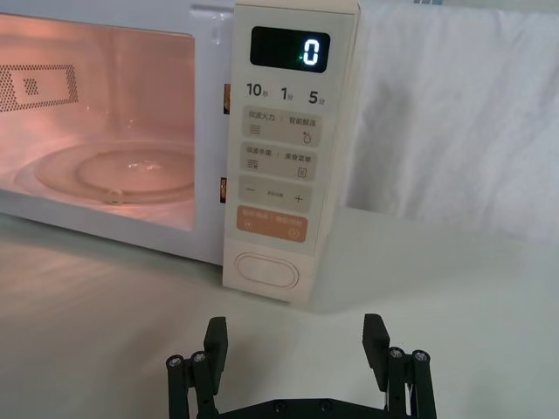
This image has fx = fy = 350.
Euclidean the surface at column 244, row 60–the surface at column 226, row 105: 3 cm
sensor-to-button at column 267, row 269 distance: 30 cm
the surface at column 244, row 60 z-depth: 24 cm
the surface at column 181, row 89 farther than the surface at column 120, row 367 by: 34 cm
depth of the surface at column 525, row 28: 49 cm
further back: the surface at column 313, row 370 or the surface at column 421, row 270: the surface at column 421, row 270
